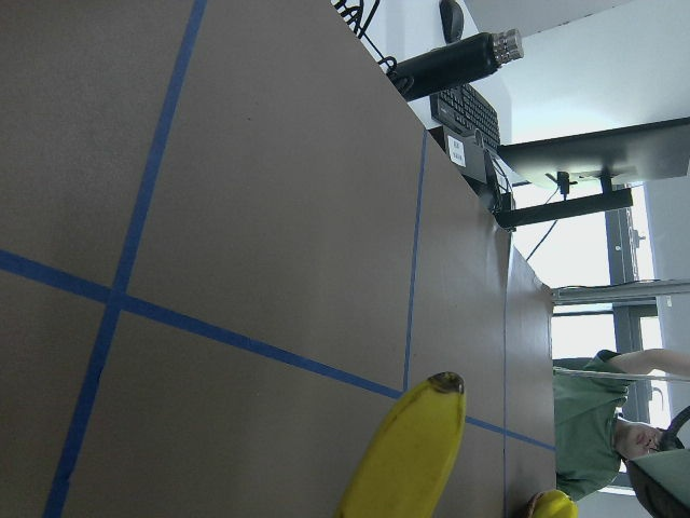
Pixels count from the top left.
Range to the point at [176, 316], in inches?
~13.8 inches

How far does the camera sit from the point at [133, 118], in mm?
~337 millimeters

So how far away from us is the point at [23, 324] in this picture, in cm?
~26.8 centimeters

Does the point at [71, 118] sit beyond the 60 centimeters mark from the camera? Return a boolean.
False

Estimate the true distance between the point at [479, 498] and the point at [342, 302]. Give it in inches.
~18.5 inches

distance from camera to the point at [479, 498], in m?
~0.783 meters

